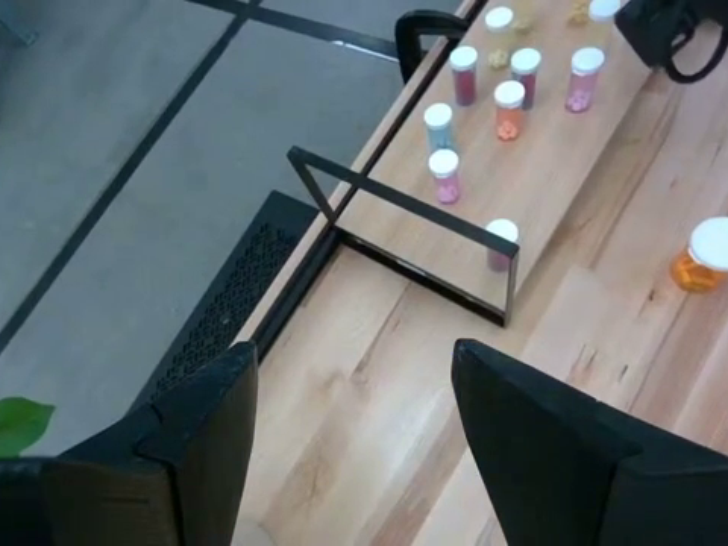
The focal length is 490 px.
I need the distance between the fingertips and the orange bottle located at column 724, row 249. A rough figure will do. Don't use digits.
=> forty-three centimetres
